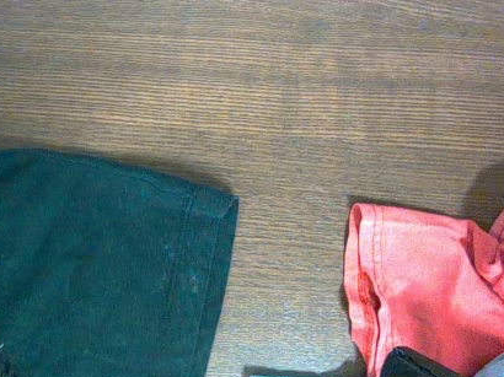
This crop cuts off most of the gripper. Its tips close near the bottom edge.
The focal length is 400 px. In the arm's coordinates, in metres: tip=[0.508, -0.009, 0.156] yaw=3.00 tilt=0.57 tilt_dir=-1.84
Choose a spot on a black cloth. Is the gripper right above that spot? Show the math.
Black cloth: pixel (41, 251)
Spot straight below the gripper: (177, 310)
Gap right in the image ≈ -0.085 m
Gap up in the image ≈ 0.035 m
Image right, in the arm's axes = (cos(yaw), sin(yaw)) = (cos(3.00), sin(3.00)) = (-0.990, 0.141)
Image up, in the arm's axes = (-sin(yaw), cos(yaw)) = (-0.141, -0.990)
Move = gap right · image right + gap up · image up = -0.085 · (-0.990, 0.141) + 0.035 · (-0.141, -0.990) = (0.079, -0.047) m
Goal = tip + move = (0.508, -0.009) + (0.079, -0.047) = (0.587, -0.056) m
Length of the move = √(0.079² + (-0.047)²) = 0.092 m
Lined up (within 0.02 m)? 0.092 ≥ 0.02, so no
